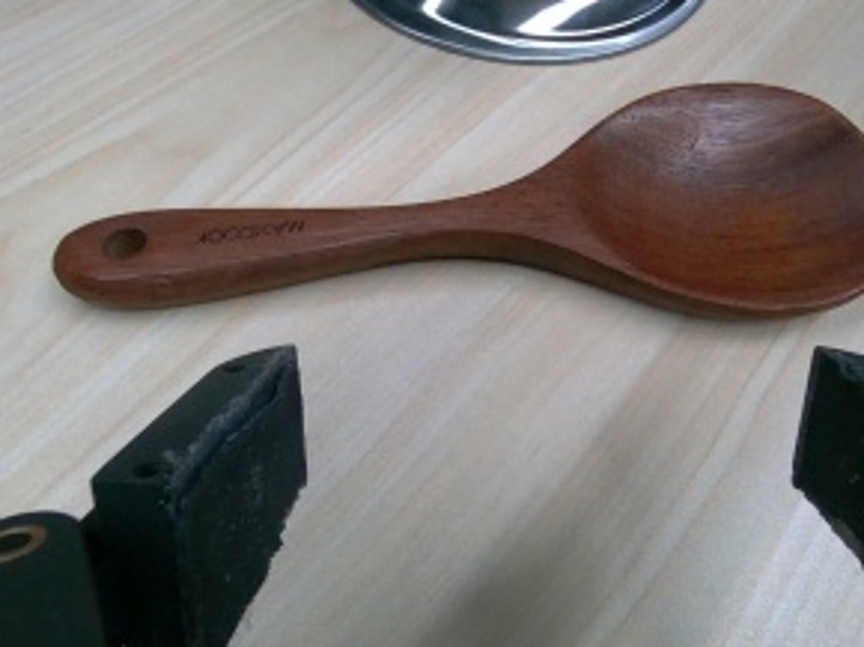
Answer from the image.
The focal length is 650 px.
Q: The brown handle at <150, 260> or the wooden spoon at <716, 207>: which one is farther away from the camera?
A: The wooden spoon.
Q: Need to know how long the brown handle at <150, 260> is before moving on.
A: About 10.4 cm.
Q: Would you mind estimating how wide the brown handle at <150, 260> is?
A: About 1.8 cm.
